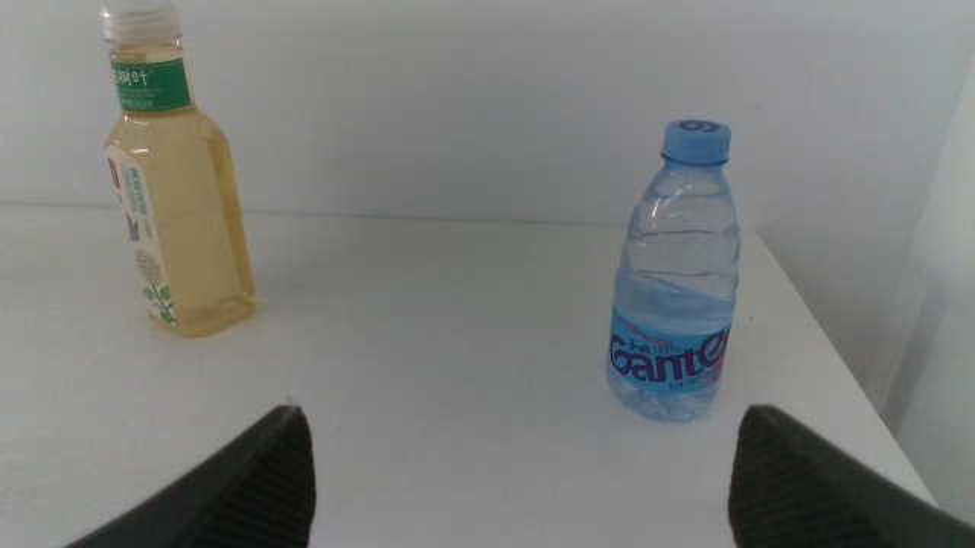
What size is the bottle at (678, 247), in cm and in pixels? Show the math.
Real size ≈ 16.2 cm
Endpoints: (661, 419), (692, 121)
Apparent size = √((692 − 661)² + (419 − 121)²) = 300 px
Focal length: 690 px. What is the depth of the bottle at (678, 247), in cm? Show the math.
Depth = focal length × real size / apparent size = 690 × 16.2 / 300 = 37.3 cm
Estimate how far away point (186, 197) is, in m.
0.416
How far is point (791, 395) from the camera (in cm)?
41.6
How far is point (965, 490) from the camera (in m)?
0.544
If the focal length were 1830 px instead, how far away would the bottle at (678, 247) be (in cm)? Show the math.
Depth = focal length × real size / apparent size = 1830 × 16.2 / 300 = 98.8 cm
